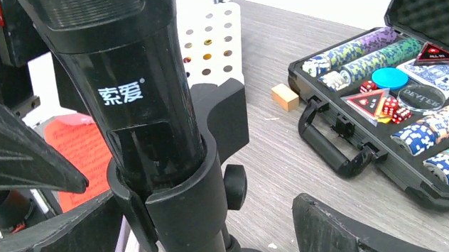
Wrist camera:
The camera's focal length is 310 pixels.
**Question:** If I tell a helper to swap the glossy black cylindrical microphone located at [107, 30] with the small tan block located at [285, 97], in which direction would they carry the small tan block located at [285, 97] across the image, right or left?
**Answer:** left

**Question:** A guess about which side of the glossy black cylindrical microphone the small tan block located at [285, 97] is on turned out incorrect. Which side was guessed, right or left?
**Answer:** left

**Question:** If the glossy black cylindrical microphone and the small tan block located at [285, 97] swapped places, would the glossy black cylindrical microphone end up farther from the camera than it is now?
**Answer:** yes

**Question:** In a camera frame with z pointing forward, is the z-offset from the glossy black cylindrical microphone to the small tan block located at [285, 97] negative or positive?
**Answer:** positive

